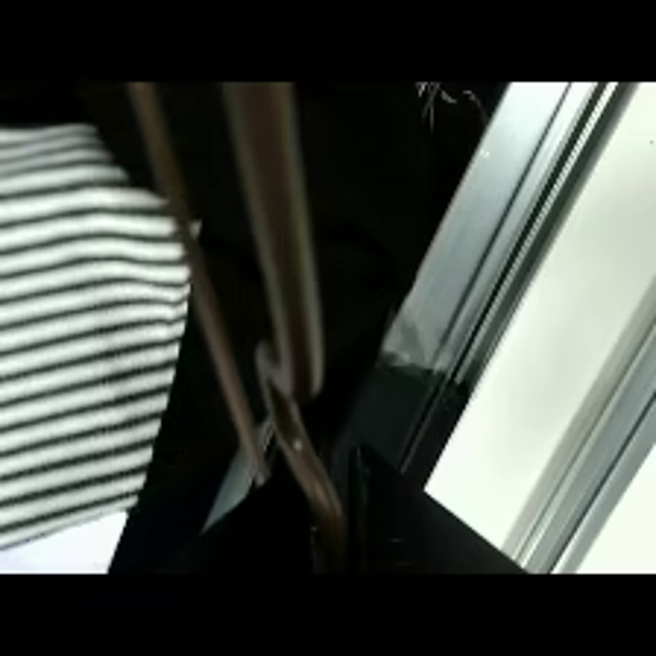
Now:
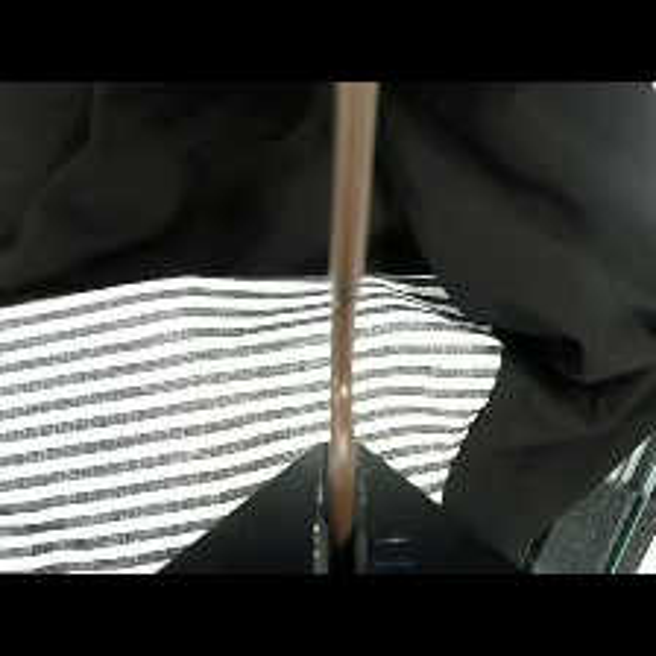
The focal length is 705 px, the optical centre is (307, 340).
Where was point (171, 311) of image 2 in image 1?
out of view
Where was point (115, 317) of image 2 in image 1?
out of view
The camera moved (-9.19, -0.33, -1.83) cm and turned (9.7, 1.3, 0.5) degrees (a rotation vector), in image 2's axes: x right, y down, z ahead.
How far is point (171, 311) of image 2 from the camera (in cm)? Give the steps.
Same point in image 1: out of view, so can't triangulate
Depth by eye ≈ 23.8 cm
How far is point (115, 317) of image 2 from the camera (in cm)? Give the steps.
Same point in image 1: out of view, so can't triangulate
Depth by eye ≈ 23.7 cm
